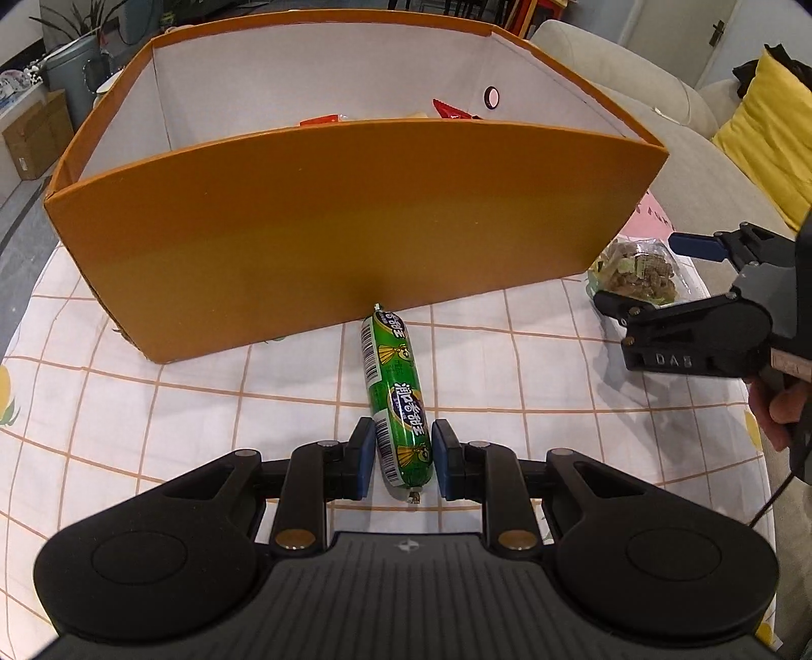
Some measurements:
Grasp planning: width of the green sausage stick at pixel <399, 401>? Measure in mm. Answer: 22 mm.
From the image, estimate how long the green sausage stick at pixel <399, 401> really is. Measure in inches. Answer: 3.6 in.
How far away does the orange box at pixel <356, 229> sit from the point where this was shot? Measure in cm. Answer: 14.5 cm.
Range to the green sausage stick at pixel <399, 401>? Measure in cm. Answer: 15.3 cm.
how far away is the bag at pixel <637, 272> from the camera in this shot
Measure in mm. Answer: 237 mm.
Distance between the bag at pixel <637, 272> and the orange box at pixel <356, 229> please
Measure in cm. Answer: 20.9 cm.
